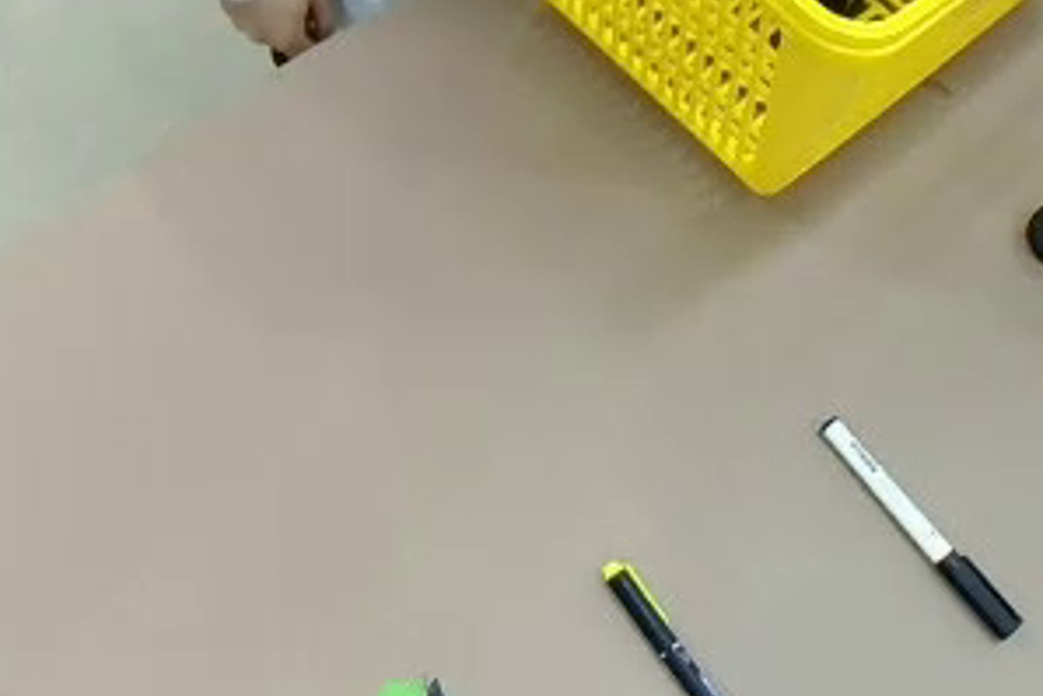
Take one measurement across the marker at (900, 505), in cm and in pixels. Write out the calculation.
Physical size ≈ 13.7 cm
Opposite edges: (826, 422), (1012, 631)
Size in the image = sqrt((1012 - 826)^2 + (631 - 422)^2) = 280 px
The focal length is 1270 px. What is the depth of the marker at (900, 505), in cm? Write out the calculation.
Depth = focal length * physical size / size in the image = 1270 * 13.7 / 280 = 62.1 cm
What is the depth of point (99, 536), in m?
0.533
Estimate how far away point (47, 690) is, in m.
0.496
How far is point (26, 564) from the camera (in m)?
0.520
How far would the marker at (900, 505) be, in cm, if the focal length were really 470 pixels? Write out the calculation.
Depth = focal length * physical size / size in the image = 470 * 13.7 / 280 = 23.0 cm
